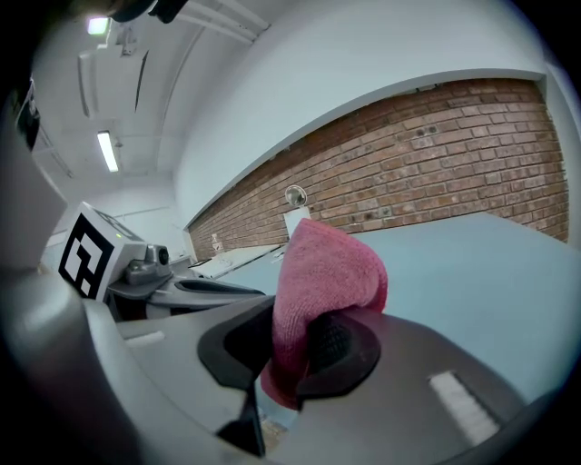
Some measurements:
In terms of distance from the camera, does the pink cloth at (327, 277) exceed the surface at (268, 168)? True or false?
False.
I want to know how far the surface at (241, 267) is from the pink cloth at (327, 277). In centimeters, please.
Just about 69.6 cm.
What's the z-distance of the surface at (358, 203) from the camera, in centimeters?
I'd estimate 70.6 cm.
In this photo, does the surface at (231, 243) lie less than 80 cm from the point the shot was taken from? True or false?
False.
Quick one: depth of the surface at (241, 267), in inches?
I'd estimate 27.3 in.
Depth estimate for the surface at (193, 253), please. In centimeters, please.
Close to 309.7 cm.
